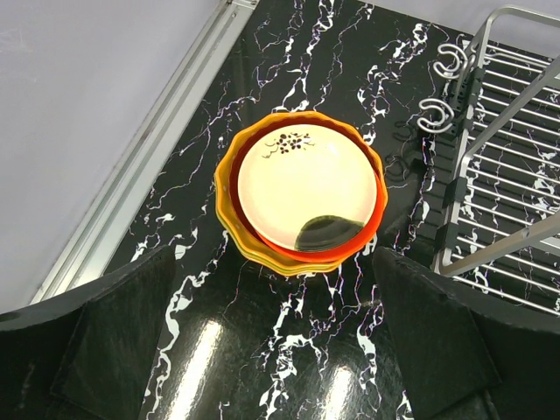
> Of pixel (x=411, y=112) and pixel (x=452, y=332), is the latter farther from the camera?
No
